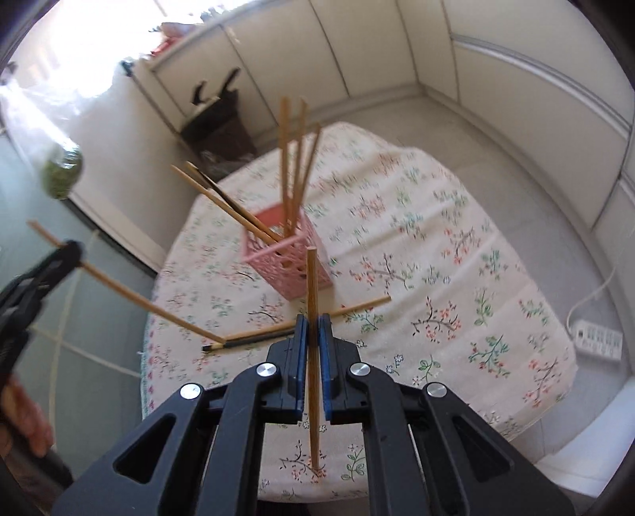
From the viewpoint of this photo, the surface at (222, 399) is 7 centimeters away.
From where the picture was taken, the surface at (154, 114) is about 75 centimeters away.
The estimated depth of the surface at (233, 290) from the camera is 37 centimeters.
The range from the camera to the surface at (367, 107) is 111 centimeters.
